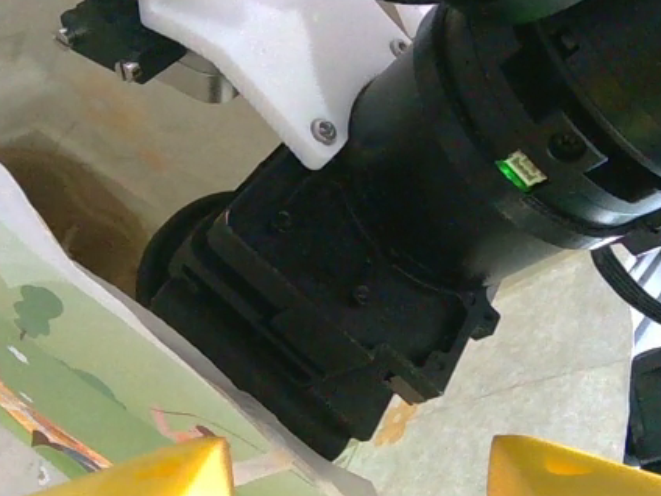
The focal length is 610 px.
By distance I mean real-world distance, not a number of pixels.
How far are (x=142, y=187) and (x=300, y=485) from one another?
0.236 m

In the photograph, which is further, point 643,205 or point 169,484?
point 643,205

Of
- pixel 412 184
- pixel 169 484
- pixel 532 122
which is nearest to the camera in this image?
pixel 169 484

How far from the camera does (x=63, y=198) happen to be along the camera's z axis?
1.103 ft

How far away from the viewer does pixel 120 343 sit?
14.8 centimetres

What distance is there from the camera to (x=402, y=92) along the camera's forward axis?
0.119 metres

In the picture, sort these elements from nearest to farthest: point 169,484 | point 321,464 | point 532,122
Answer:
point 169,484
point 532,122
point 321,464

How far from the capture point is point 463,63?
0.106 m

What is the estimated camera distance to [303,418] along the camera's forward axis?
148 millimetres

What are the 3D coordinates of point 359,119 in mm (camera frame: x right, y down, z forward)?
(6, -28, 133)

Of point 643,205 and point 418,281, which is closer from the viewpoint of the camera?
point 643,205

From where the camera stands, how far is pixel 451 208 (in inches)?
4.78

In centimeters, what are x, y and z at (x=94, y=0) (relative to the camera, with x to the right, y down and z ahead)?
(-5.2, -5.5, 13.6)

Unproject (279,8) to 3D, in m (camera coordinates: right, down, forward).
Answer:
(-0.012, -0.055, 0.140)

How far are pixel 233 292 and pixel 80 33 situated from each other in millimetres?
69

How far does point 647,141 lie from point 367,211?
61mm

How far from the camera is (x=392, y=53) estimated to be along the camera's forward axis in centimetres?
15.1

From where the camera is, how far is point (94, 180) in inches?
13.42

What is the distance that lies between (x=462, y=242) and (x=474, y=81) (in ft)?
0.117

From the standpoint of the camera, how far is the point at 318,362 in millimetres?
138

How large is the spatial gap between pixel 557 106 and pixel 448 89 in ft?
0.066

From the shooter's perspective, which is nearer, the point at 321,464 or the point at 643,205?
the point at 643,205

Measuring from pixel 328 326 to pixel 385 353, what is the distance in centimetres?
1.4
